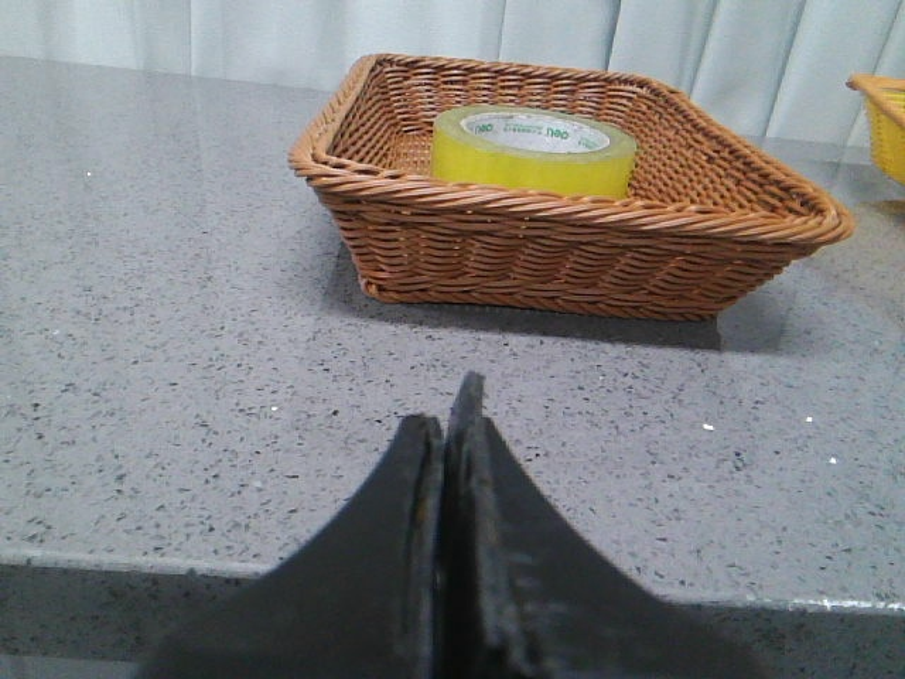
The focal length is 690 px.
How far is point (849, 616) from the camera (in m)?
0.193
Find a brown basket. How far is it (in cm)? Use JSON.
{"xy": [564, 260], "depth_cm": 29.5}
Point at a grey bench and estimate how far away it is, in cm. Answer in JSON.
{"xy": [168, 354], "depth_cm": 26.6}
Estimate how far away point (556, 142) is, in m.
0.414
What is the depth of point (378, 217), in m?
0.277
